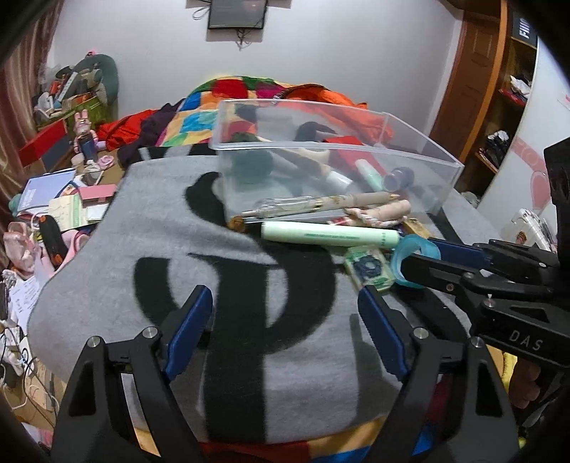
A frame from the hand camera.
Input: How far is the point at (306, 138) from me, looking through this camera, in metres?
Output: 0.292 metres
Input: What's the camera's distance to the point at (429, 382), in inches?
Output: 1.7 inches
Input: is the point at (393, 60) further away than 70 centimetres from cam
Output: yes
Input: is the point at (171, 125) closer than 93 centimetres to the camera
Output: yes
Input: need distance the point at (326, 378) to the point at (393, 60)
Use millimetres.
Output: 2256 millimetres
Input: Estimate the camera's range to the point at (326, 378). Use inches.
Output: 3.8 inches
